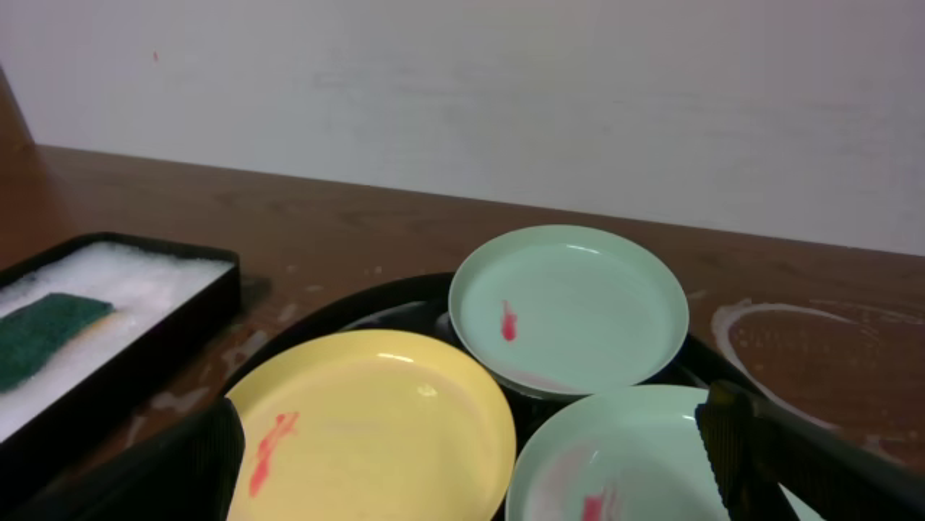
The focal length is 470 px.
Question: Would the green sponge at (44, 324) appear on the right or left if this photo were shown unmirrored?
[A] right
[B] left
Answer: [B] left

Question: If a tool sits on the right side of the green sponge at (44, 324) in the camera's view and pushes it sideways, will the green sponge at (44, 324) move away from the gripper?
[A] yes
[B] no
Answer: [A] yes

